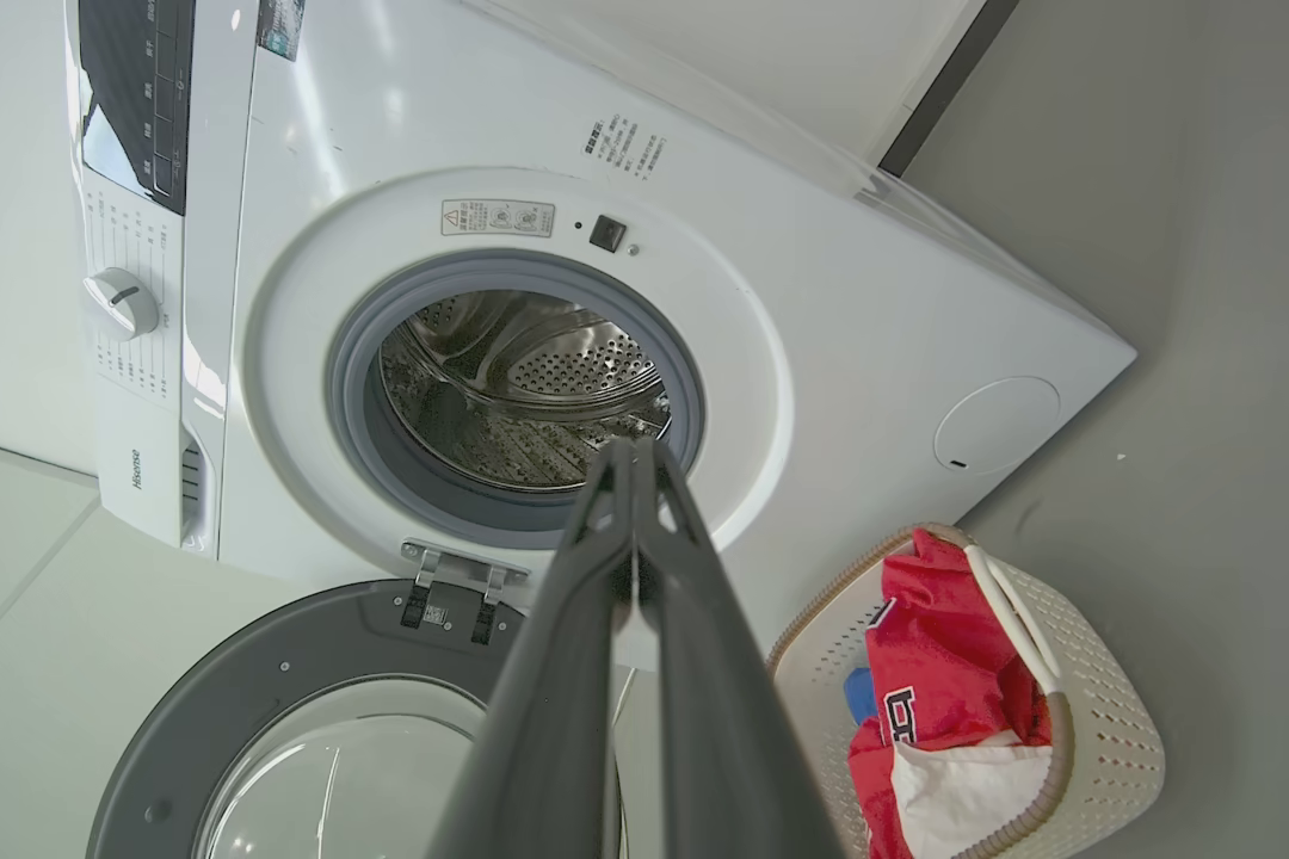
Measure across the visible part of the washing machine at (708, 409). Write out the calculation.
Physical span ≈ 91.5 cm
Endpoints: (98, 429), (1091, 398)
Span in pixels = √((1091 − 98)² + (429 − 398)²) = 993 px
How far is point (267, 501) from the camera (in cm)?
58.0
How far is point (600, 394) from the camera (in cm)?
95.5
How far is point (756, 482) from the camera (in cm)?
58.4
